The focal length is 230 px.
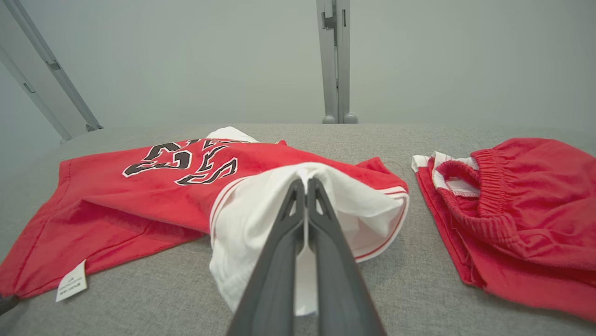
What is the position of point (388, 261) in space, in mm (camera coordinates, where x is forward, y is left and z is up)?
(175, -70, -72)

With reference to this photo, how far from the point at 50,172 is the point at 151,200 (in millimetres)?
328

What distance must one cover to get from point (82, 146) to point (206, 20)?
0.42 meters

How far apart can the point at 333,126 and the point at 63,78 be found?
3.433ft

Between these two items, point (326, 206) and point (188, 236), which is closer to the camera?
point (326, 206)

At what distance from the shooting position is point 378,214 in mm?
129

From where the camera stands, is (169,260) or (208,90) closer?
(169,260)

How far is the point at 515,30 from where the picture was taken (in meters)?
0.46

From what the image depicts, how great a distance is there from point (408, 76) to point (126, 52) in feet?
2.72

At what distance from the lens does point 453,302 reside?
149mm

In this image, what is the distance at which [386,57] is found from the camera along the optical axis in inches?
21.70

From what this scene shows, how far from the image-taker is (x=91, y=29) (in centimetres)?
67.1

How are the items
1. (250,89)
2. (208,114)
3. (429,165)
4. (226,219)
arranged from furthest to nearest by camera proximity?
(208,114) > (250,89) > (429,165) > (226,219)

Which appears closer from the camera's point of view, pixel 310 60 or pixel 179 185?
pixel 179 185

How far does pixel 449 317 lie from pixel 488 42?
59.4 centimetres

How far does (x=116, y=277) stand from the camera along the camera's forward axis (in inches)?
7.68

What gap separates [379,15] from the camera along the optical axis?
1.650ft

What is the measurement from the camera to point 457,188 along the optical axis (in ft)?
0.69

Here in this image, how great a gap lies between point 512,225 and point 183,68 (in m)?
0.80

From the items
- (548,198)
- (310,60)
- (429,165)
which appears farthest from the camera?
(310,60)

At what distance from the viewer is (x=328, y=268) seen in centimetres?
6.5

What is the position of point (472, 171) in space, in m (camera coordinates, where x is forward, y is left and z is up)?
(0.195, -0.152, -0.005)

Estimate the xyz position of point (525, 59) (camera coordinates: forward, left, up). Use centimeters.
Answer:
(48.1, -50.6, 23.7)
